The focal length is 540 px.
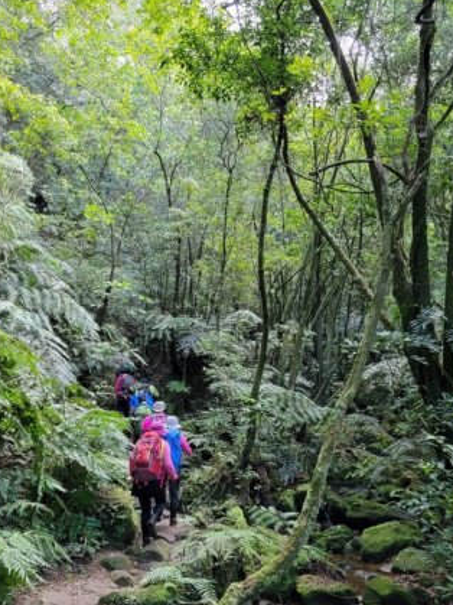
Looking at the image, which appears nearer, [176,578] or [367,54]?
[176,578]

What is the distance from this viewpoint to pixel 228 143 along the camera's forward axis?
1524 cm

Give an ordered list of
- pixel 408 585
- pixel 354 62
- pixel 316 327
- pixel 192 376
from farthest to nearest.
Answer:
1. pixel 192 376
2. pixel 316 327
3. pixel 354 62
4. pixel 408 585

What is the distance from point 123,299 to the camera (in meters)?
15.5

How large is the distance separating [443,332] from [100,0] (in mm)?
5875

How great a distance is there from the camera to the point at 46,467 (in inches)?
236

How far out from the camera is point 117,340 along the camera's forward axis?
1387 cm

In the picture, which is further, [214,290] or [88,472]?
[214,290]

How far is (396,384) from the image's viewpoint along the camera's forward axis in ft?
30.8

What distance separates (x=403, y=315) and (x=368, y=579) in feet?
11.0

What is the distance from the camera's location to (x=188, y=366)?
16.1 m

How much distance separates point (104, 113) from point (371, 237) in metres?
7.51

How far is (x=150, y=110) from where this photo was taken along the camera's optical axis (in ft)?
55.9

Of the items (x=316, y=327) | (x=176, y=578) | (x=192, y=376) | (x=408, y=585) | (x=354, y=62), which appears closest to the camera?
(x=176, y=578)

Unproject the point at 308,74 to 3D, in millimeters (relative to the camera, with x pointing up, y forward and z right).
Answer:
(2705, 6662, 978)

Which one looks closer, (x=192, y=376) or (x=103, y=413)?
(x=103, y=413)

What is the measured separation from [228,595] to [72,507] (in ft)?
9.64

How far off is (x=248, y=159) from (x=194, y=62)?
8.72 m

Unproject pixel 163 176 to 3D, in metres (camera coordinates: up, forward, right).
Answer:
(3.99, 17.72, -2.00)

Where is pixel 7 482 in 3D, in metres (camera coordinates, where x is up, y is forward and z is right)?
(-1.86, 5.47, -2.25)

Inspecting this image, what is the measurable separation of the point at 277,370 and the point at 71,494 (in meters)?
7.44

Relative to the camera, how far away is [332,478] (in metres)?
9.61

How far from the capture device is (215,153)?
16.7m
